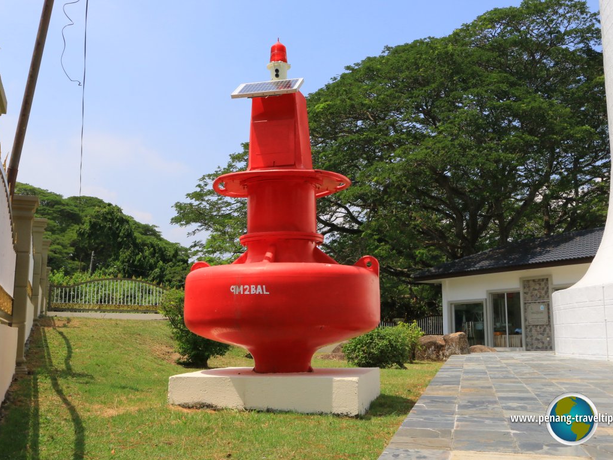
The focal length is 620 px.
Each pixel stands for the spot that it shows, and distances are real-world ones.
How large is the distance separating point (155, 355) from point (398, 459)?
33.0 feet

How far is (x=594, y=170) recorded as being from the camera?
79.7 ft

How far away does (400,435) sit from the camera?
448 centimetres

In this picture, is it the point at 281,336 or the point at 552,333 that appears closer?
the point at 281,336

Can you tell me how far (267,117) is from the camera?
8.03m

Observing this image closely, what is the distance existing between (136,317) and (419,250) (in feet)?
37.9

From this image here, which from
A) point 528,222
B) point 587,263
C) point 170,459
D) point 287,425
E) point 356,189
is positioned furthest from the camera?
point 528,222

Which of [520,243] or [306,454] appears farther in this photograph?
[520,243]

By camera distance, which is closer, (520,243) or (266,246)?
(266,246)

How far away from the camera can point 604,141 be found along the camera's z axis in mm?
23772

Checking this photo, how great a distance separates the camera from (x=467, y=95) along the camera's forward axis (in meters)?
22.7

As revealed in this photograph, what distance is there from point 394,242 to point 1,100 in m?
21.2

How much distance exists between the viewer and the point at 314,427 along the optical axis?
5.98 metres

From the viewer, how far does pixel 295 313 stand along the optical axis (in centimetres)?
689

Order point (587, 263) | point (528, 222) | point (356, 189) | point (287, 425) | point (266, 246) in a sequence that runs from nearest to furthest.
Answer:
point (287, 425), point (266, 246), point (587, 263), point (356, 189), point (528, 222)

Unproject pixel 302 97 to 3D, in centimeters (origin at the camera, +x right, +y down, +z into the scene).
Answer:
(-6, -177, 825)

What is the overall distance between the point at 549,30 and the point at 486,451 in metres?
24.3

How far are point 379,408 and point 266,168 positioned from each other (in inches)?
128

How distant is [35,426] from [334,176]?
4.46 metres

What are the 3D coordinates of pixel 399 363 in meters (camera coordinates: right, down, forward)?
(2.16, 3.08, 14.30)

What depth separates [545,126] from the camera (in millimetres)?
22648

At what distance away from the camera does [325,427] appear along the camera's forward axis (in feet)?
19.8

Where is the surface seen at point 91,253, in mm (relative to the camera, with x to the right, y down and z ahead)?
(-14763, 1604, 42563)
